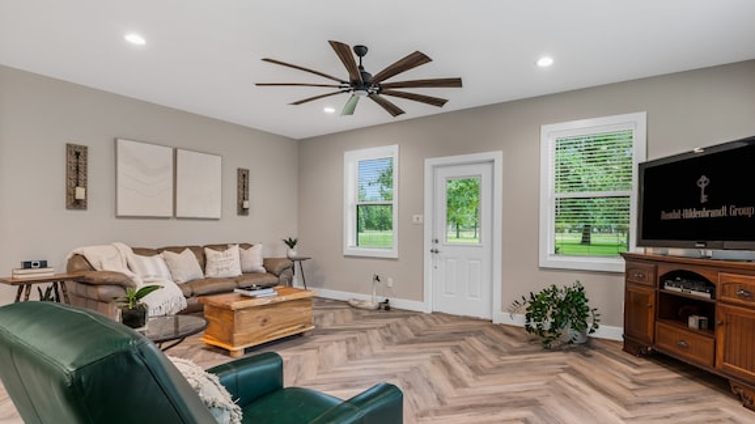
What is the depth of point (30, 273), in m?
3.555
